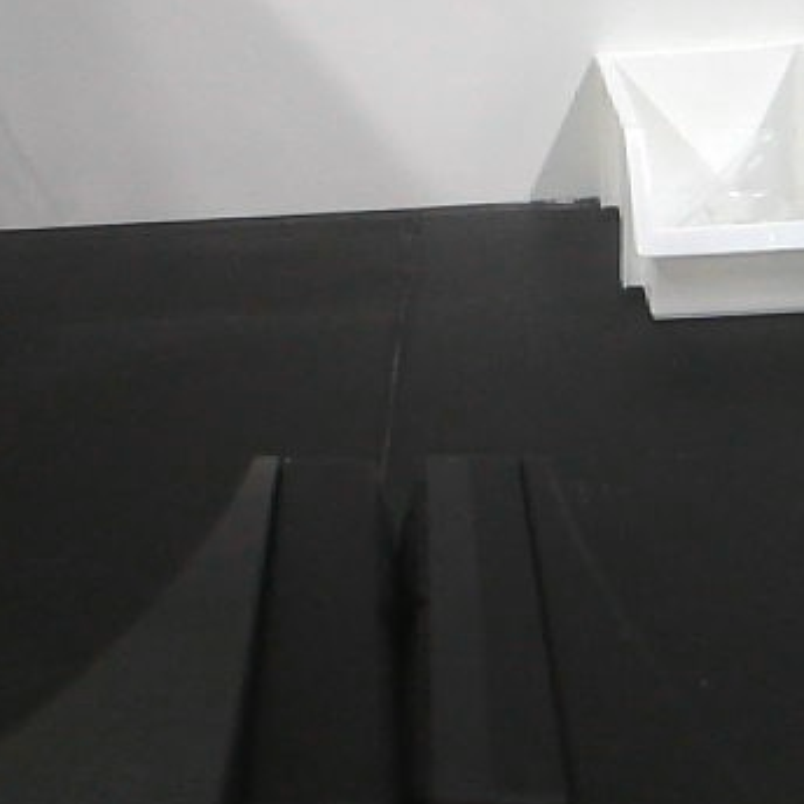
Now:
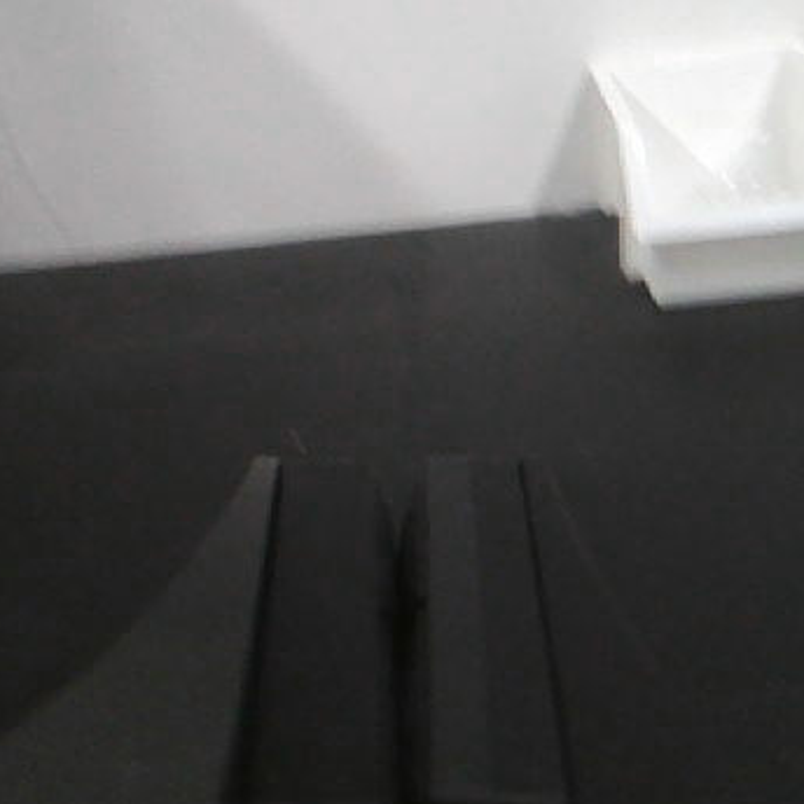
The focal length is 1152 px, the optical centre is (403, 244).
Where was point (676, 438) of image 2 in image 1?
[670, 470]
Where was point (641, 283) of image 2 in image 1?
[638, 289]
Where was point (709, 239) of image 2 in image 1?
[711, 254]
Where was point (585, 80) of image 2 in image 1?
[589, 68]
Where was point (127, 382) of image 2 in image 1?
[110, 367]
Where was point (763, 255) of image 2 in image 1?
[764, 272]
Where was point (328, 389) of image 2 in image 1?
[316, 389]
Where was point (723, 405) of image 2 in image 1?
[718, 435]
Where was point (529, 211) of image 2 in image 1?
[526, 196]
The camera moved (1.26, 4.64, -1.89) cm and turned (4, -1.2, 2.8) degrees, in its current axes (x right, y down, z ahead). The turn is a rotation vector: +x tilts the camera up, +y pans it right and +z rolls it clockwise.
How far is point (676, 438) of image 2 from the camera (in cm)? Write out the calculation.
Same point in image 1: (670, 470)
Lens distortion: small
Without the rotation = (670, 470) rotated by (-4, 1.2, -2.8) degrees = (713, 542)
Disparity in y = 542 - 438 = 104 px
Pixels from centre = 542 - 244 = 298 px
Depth = (focal length × move down - pixels from centre × move ahead) / disparity = (1152 × 4.64 - 298 × (-1.89)) / 104 = (5345.28 - (-563.22)) / 104 = 5908.5 / 104 = 56.8 cm
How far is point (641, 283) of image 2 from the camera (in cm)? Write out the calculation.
Same point in image 1: (638, 289)
Lens distortion: small
Without the rotation = (638, 289) rotated by (-4, 1.2, -2.8) degrees = (668, 358)
Disparity in y = 358 - 283 = 75 px
Pixels from centre = 358 - 244 = 114 px
Depth = (focal length × move down - pixels from centre × move ahead) / disparity = (1152 × 4.64 - 114 × (-1.89)) / 75 = (5345.28 - (-215.46)) / 75 = 5560.74 / 75 = 74.1 cm
